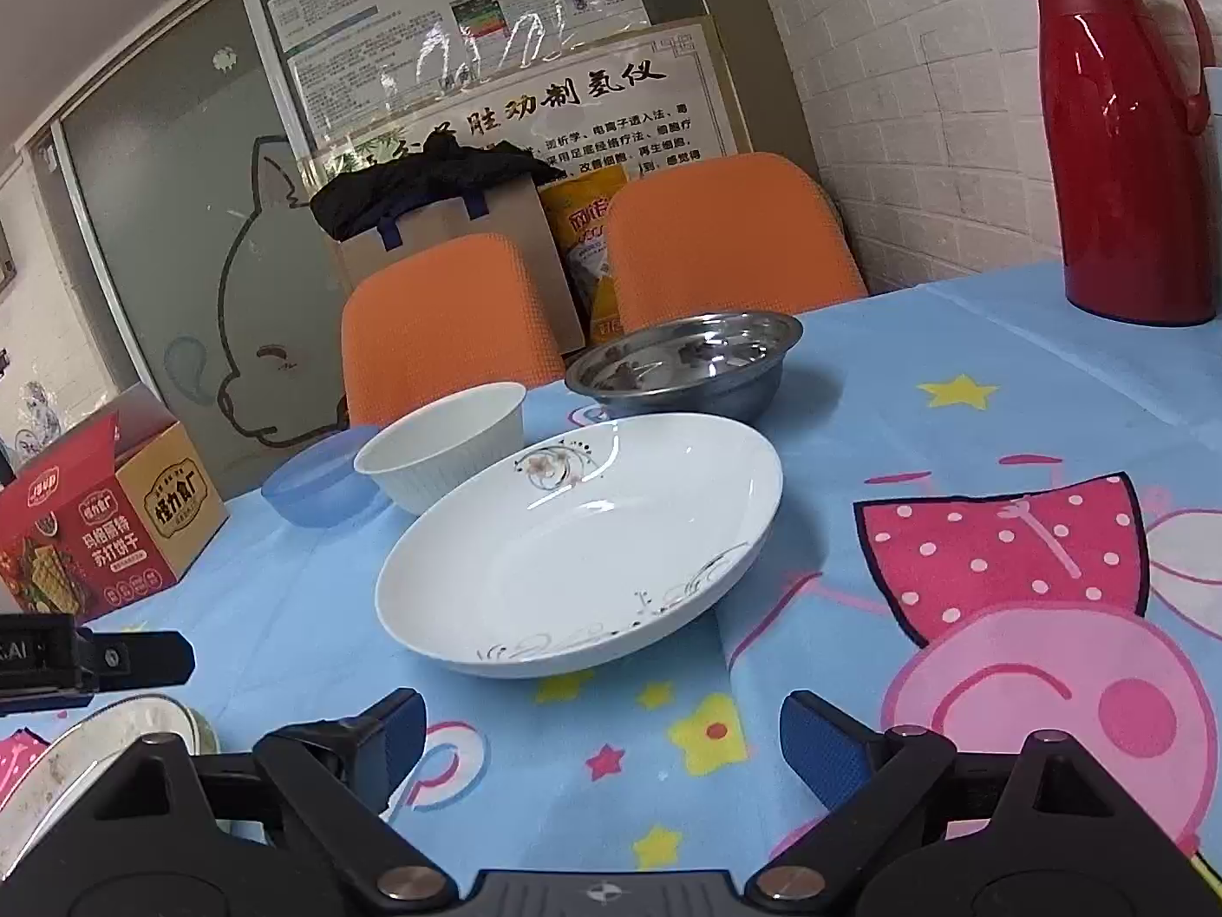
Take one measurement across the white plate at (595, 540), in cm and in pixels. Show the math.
Actual size ≈ 16.8 cm
Edges: (383, 624), (782, 473)
Size in pixels = √((782 − 383)² + (624 − 473)²) = 427 px
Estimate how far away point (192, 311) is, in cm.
139.1
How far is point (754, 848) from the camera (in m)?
0.152
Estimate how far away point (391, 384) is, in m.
0.973
